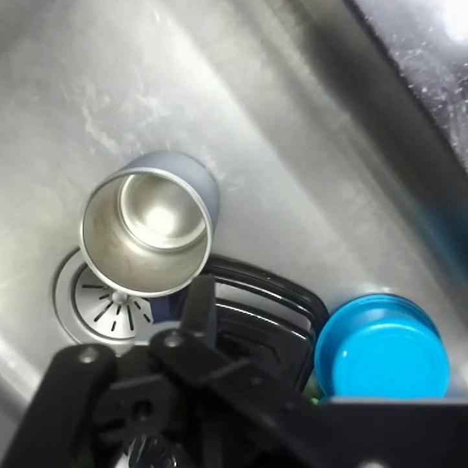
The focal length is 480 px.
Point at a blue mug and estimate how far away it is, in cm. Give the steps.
Position in the image: (379, 355)
Edge pixels: (317, 343), (444, 348)
Apparent size = sqrt((444 - 317)^2 + (348 - 343)^2) = 127 px
Actual size ≈ 10.4 cm
Distance from the camera = focal length * actual size / apparent size = 480 * 10.4 / 127 = 39.3 cm
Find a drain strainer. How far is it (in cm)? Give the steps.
Position in the image: (104, 316)
Edge pixels: (57, 280), (134, 337)
Apparent size = sqrt((134 - 57)^2 + (337 - 280)^2) = 96 px
Actual size ≈ 8.4 cm
Distance from the camera = focal length * actual size / apparent size = 480 * 8.4 / 96 = 42.0 cm
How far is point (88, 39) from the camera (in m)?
0.371
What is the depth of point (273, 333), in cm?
40.1
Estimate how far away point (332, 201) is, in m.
0.409
